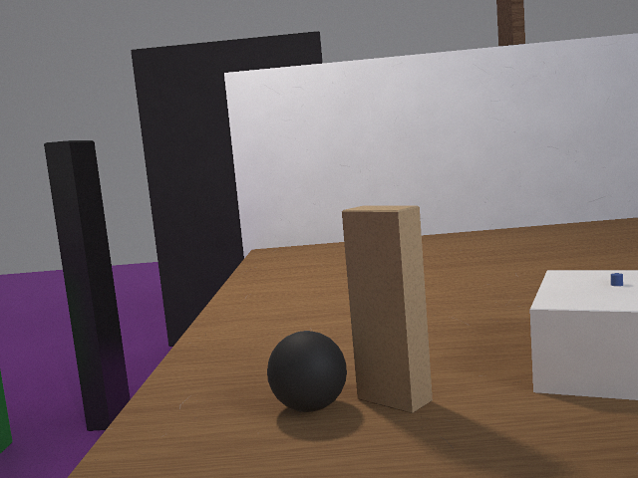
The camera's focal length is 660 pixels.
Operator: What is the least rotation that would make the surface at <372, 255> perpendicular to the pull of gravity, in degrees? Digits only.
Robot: 90
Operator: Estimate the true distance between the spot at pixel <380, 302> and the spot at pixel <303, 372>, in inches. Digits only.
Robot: 2.1
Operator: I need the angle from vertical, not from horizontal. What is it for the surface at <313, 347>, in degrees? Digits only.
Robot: 53
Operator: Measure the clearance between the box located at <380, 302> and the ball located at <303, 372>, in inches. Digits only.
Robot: 0.2
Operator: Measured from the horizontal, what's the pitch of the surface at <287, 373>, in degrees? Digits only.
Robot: 74
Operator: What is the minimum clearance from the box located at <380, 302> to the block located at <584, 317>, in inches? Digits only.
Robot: 2.1
